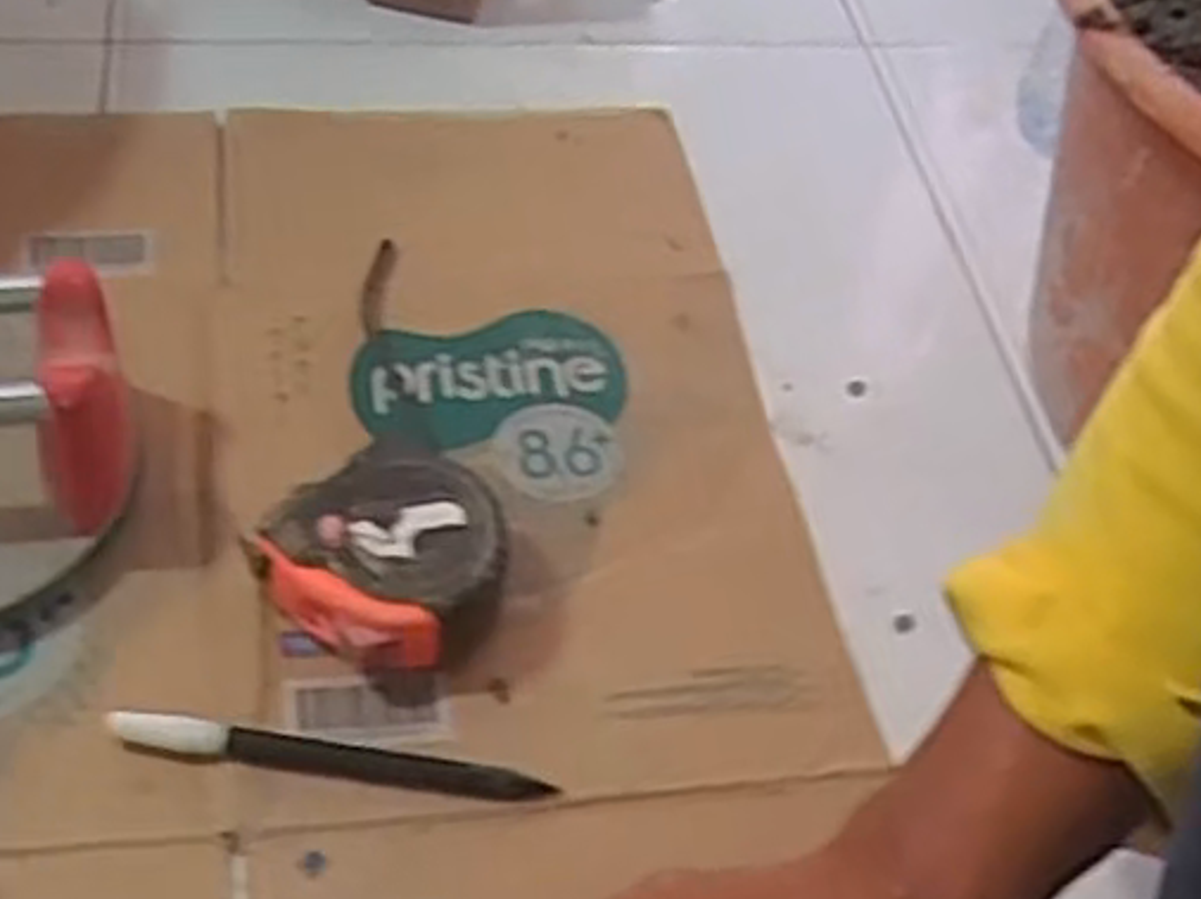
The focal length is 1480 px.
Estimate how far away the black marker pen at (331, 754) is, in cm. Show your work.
Opposite edges: (104, 726), (561, 791)
True span parallel to the image plane ≈ 15.4 cm
Span in the image = sqrt((561 - 104)^2 + (791 - 726)^2) = 462 px
Depth = focal length * true span / span in the image = 1480 * 15.4 / 462 = 49.3 cm
